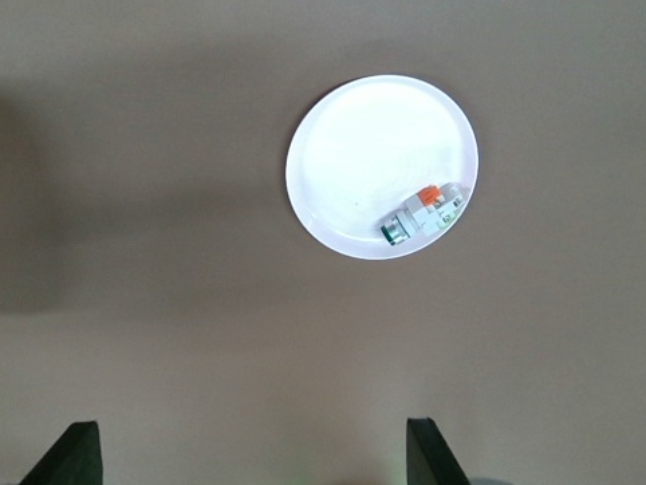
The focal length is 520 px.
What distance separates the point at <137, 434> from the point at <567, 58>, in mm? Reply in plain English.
Measured point to point, the point at <137, 434> and the point at <567, 58> are 644 millimeters apart.
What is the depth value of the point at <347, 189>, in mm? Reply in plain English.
In camera coordinates, the point at <347, 189> has a depth of 525 millimeters.
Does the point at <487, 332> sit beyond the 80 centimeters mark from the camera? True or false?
false
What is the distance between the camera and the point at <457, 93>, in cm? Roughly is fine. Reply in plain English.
Relative to the camera, the point at <457, 93> sits at a depth of 49 centimeters.
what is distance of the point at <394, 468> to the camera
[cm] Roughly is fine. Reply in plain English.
From where the picture was taken, the point at <394, 468> is about 70 centimeters away.
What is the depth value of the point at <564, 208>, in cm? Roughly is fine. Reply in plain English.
The range from the camera to the point at <564, 208> is 55 centimeters.
